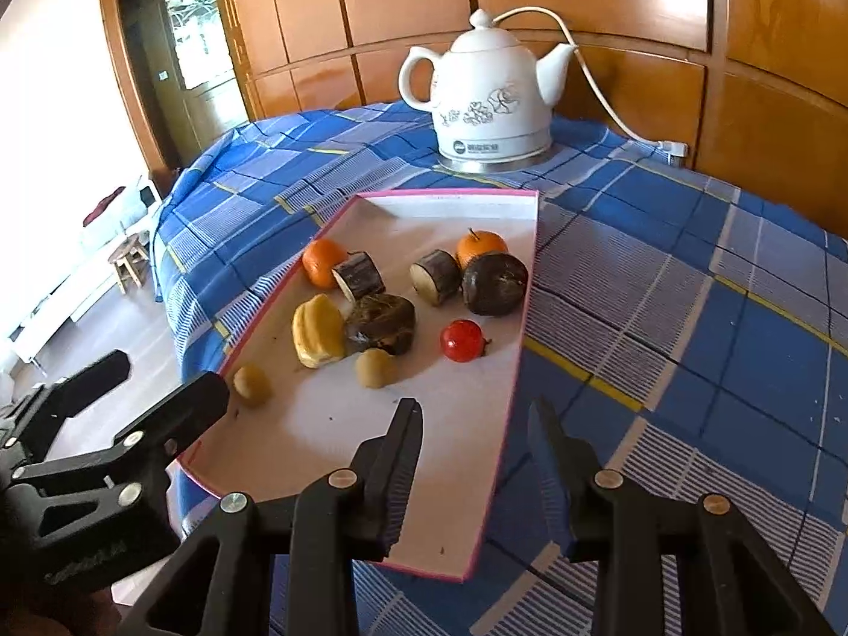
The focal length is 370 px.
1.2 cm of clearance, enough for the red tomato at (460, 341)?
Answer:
No.
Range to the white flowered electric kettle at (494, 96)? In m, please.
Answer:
0.357 m.
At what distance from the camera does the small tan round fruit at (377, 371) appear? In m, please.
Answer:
I'd say 0.210 m.
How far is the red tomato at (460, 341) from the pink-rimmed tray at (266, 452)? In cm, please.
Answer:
Roughly 14.2 cm in a straight line.
